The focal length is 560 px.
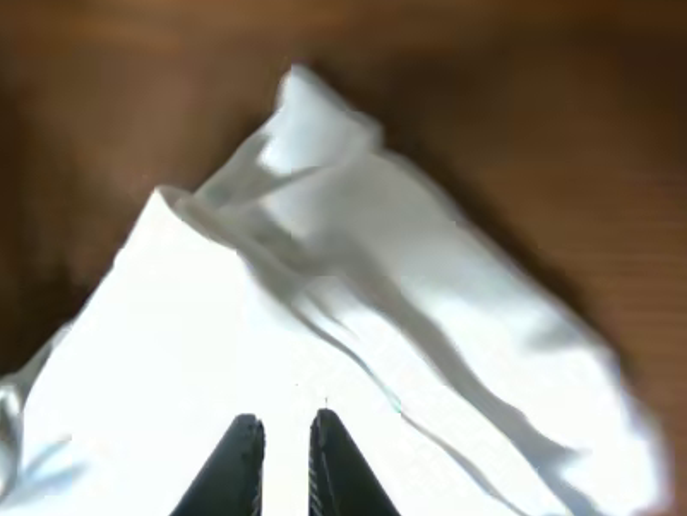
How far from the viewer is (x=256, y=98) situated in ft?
0.646

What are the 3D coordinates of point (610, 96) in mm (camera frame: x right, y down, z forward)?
(90, -55, 198)

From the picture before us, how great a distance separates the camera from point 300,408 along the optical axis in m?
0.193

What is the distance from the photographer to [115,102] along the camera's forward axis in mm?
196

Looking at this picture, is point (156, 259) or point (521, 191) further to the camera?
point (521, 191)

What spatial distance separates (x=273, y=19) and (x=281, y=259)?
86 millimetres

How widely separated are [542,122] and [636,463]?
12.1cm

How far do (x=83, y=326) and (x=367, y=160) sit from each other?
0.113 metres

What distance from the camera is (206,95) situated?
197mm

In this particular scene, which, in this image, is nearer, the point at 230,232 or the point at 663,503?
the point at 230,232

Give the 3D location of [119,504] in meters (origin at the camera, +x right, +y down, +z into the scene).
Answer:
(-0.080, 0.088, 0.190)

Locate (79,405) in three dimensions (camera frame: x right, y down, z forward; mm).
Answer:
(-93, 52, 187)

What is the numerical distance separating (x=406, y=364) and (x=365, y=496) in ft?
0.402

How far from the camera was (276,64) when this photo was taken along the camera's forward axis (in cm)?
19.6

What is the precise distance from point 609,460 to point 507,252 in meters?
0.078

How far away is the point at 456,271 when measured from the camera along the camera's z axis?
0.194 m

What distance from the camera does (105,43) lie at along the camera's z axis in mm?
195

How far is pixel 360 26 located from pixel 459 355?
4.70 inches

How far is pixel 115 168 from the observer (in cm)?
19.8

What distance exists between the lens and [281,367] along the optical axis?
18.8 cm
